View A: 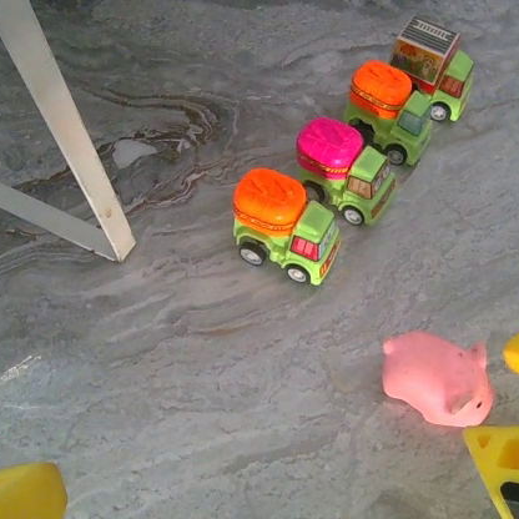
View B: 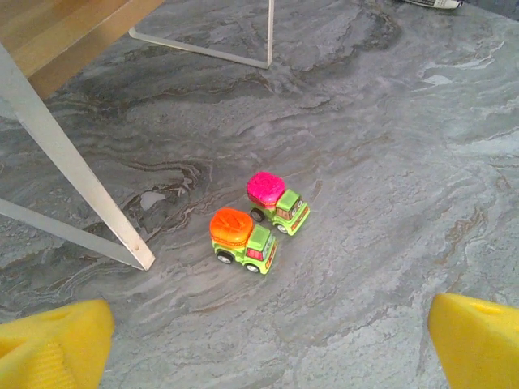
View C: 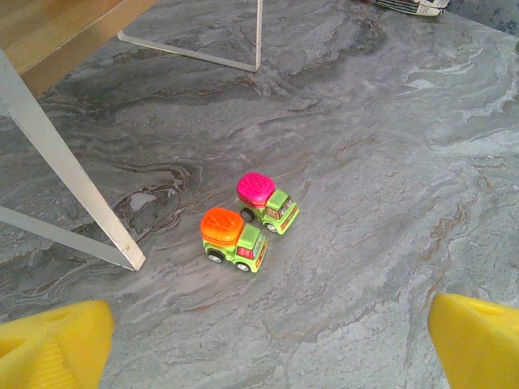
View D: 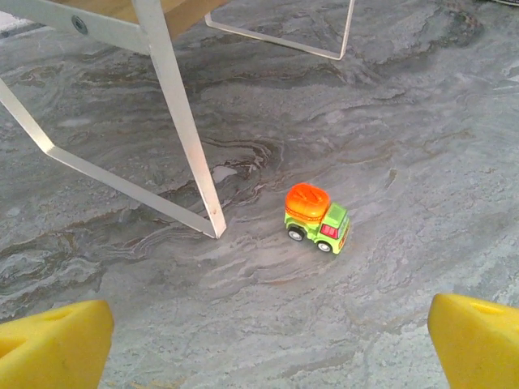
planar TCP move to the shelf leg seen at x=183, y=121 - left: 4 cm, then up: 4 cm
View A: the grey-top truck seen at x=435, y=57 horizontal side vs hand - right
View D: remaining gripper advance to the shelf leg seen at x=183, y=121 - 9 cm
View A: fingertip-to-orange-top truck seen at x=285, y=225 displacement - left: 1 cm, then up: 1 cm, then forward: 13 cm
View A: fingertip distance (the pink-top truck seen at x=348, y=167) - 17 cm
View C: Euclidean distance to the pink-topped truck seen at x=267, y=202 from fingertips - 16 cm
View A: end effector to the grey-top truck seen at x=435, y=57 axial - 22 cm
